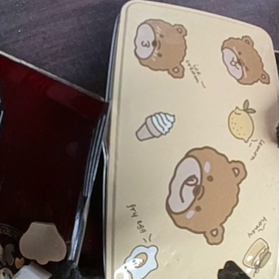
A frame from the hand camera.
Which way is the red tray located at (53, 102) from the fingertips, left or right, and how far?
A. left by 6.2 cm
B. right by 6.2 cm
A. left by 6.2 cm

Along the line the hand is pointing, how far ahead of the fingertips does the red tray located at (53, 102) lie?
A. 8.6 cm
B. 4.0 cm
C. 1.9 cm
A. 8.6 cm

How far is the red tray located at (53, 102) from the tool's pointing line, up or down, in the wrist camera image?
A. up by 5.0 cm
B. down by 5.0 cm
A. up by 5.0 cm

